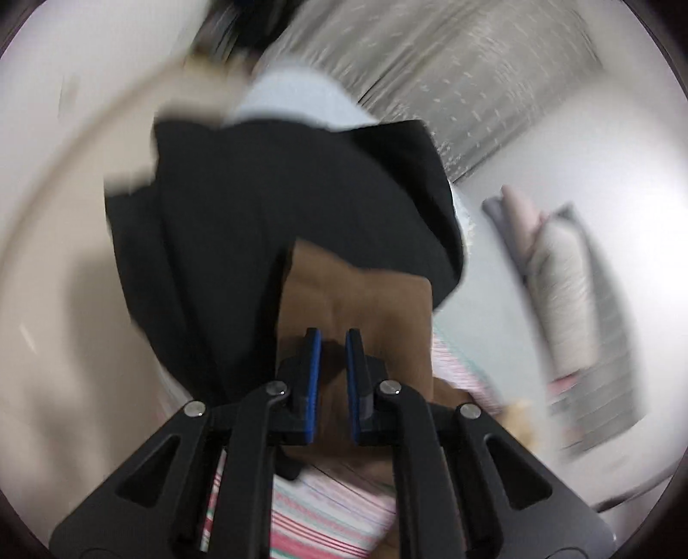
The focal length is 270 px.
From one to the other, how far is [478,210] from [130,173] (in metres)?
1.648

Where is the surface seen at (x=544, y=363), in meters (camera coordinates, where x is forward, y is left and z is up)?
(0.925, -1.009, -0.440)

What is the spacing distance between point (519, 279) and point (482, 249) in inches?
21.85

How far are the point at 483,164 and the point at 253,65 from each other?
2182mm

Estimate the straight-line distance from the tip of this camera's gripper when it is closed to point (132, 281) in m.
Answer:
0.130

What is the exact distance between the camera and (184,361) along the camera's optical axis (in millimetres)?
140

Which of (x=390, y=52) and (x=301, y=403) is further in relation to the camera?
(x=390, y=52)

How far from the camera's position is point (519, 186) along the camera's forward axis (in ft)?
6.009

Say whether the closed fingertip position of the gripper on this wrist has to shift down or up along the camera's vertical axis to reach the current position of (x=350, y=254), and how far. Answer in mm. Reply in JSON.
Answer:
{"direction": "up", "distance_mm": 51}

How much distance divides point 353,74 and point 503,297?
65.44 inches

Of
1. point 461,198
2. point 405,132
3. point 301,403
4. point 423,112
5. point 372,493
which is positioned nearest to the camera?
point 301,403

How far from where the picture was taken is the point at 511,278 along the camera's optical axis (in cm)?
110.9

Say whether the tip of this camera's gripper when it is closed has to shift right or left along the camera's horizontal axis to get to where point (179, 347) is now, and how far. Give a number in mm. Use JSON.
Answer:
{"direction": "left", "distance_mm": 95}

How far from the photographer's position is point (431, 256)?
1.170 ft

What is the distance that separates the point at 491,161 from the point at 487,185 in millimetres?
283

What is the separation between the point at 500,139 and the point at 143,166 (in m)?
2.622

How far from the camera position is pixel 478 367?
49.4 cm

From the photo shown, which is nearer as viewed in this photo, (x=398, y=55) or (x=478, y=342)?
(x=478, y=342)

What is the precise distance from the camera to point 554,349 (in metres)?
0.989

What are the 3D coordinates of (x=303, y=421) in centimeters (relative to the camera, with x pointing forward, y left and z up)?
(6.6, 0.9, -4.2)

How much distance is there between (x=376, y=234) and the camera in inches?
10.84

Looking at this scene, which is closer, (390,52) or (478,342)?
(478,342)

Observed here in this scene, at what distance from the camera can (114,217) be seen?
13.1 centimetres

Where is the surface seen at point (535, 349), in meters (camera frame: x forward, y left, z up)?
(0.885, -0.885, -0.339)

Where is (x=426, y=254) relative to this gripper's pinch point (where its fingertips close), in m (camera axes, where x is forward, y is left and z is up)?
(0.216, -0.125, 0.060)

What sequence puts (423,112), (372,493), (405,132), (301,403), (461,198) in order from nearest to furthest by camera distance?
(301,403)
(372,493)
(405,132)
(461,198)
(423,112)

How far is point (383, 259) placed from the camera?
0.267 metres
